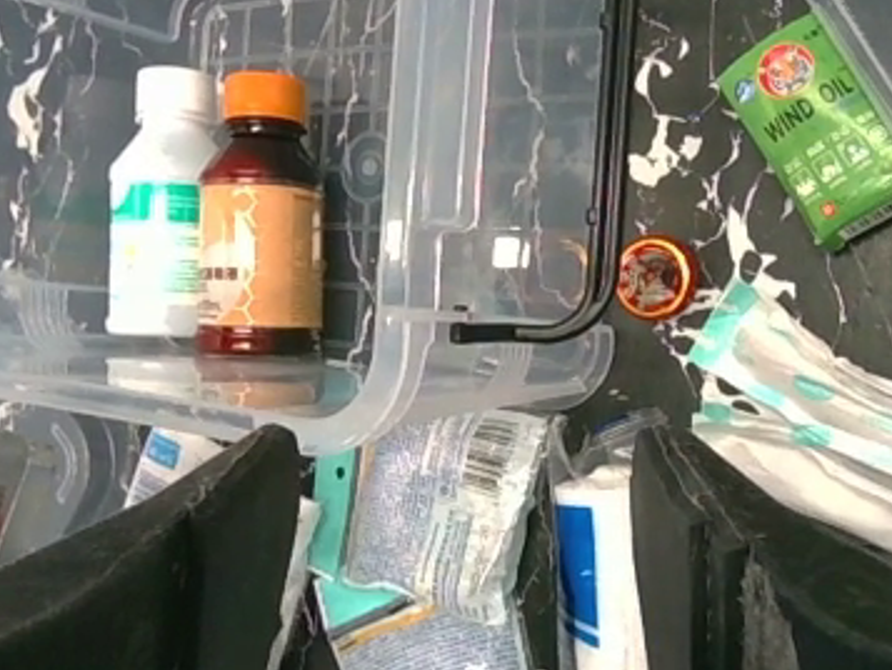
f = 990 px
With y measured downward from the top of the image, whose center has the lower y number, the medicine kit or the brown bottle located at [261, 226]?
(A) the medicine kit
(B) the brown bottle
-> (A) the medicine kit
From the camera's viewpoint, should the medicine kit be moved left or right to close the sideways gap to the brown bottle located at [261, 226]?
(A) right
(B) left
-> (B) left
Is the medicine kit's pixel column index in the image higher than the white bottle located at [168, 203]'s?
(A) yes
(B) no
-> (A) yes
